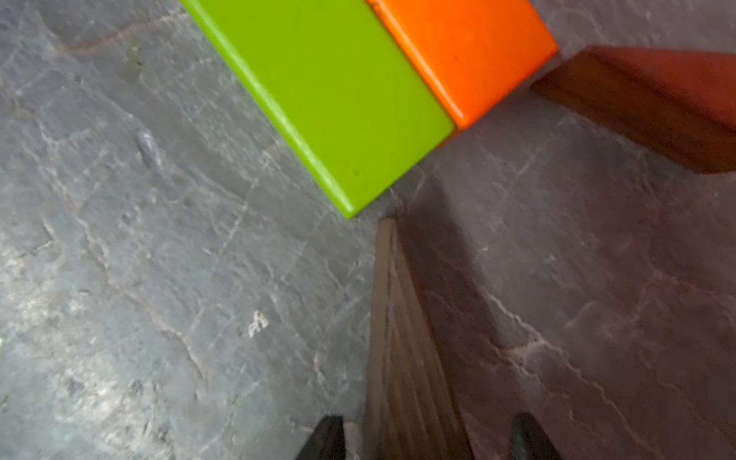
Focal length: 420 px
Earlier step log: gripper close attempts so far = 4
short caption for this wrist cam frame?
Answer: Colored blocks and a brown wedge near the gripper
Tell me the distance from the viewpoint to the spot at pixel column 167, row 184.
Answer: Close to 11.2 cm.
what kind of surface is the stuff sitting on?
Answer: grey stone-like surface with pale veins
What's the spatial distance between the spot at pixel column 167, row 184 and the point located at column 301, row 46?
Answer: Around 5.1 cm.
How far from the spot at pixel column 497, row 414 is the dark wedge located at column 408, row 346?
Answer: Best guess: 5.0 cm.
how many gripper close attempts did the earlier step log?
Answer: It logged 4 close attempts.
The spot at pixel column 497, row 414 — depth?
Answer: The spot at pixel column 497, row 414 sits about 11.8 cm away.
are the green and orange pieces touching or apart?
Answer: They're side by side and touching.
